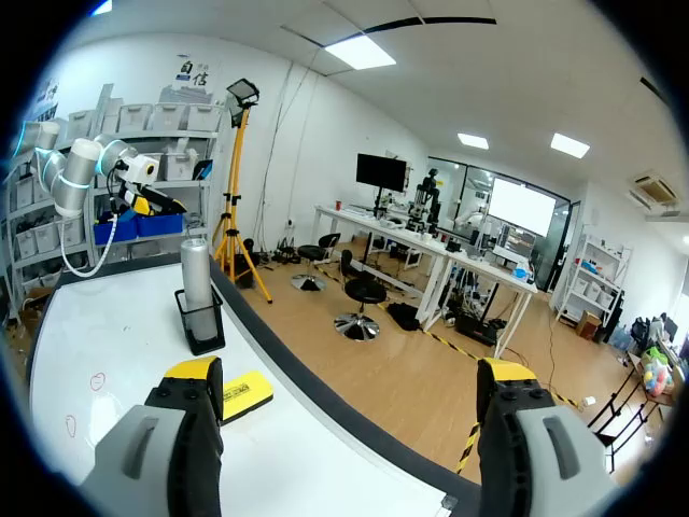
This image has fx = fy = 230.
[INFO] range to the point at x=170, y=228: 1.39 m
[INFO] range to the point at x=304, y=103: 2.42 m
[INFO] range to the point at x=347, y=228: 3.96 m
